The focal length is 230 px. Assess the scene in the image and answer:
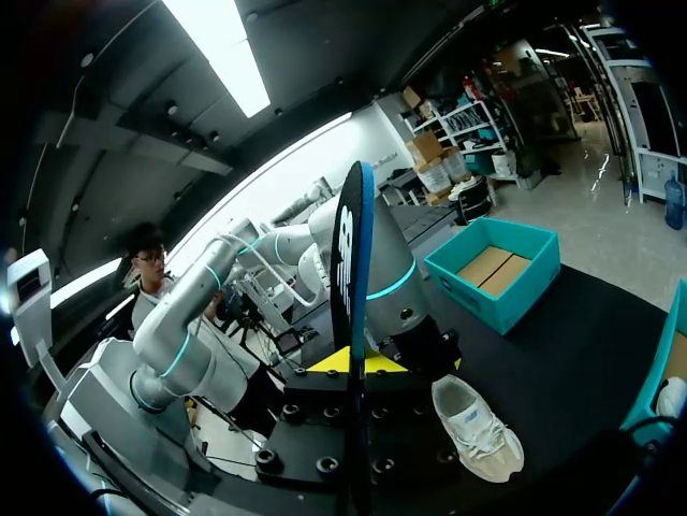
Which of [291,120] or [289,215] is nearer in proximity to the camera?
[289,215]

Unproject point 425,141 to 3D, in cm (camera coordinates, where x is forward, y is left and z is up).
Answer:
(237.8, -82.0, 150.7)

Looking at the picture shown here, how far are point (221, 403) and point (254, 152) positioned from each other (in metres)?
4.619

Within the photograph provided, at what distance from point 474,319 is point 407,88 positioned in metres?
4.824

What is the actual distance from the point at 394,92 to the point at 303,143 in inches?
95.38

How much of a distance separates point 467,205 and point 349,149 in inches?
142.11

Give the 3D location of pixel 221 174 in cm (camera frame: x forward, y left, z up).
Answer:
(381.3, 285.4, 188.0)

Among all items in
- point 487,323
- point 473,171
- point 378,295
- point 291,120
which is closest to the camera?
point 378,295

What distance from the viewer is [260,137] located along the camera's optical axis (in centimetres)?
386.2

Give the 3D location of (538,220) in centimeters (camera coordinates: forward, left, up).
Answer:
(183.7, -194.5, 47.5)

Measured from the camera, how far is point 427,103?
3.314m

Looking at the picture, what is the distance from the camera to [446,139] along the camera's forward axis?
3550 millimetres

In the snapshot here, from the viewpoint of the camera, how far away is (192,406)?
2.511 m

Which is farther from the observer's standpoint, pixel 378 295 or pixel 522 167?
pixel 522 167

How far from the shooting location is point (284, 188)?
169.44 inches

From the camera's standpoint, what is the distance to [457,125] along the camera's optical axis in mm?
2990

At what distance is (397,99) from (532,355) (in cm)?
545.3

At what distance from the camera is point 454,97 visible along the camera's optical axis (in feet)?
8.235

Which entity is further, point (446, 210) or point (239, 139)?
point (239, 139)

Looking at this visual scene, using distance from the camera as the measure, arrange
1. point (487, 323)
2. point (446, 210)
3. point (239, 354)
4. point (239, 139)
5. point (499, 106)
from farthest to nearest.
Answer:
point (239, 139) → point (499, 106) → point (446, 210) → point (239, 354) → point (487, 323)

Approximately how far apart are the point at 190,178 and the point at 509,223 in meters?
5.325

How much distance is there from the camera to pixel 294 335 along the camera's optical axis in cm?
190.5

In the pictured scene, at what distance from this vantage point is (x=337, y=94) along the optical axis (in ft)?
12.672
